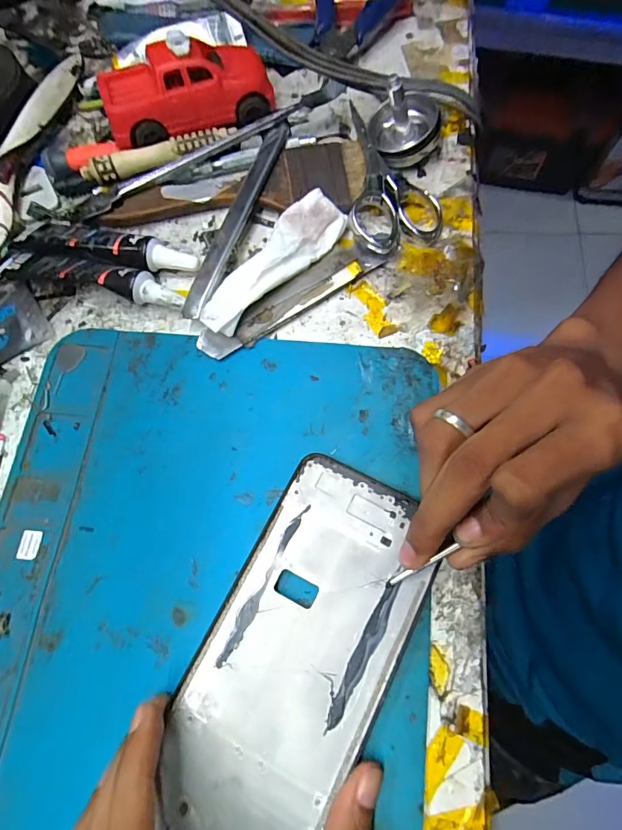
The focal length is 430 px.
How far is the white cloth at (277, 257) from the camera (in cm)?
22.4
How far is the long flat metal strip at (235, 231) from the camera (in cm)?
23.5
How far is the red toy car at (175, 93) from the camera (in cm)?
24.5
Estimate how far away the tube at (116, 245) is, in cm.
23.0
